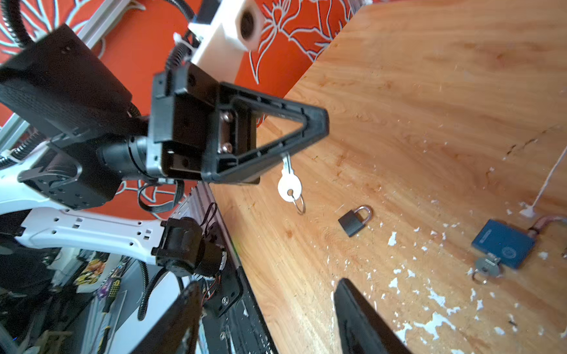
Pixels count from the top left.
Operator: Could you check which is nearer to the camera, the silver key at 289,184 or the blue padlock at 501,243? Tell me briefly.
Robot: Closer: the silver key
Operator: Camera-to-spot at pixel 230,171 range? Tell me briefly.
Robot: 14 centimetres from the camera.
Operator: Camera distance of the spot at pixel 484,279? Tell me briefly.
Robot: Around 26 centimetres.
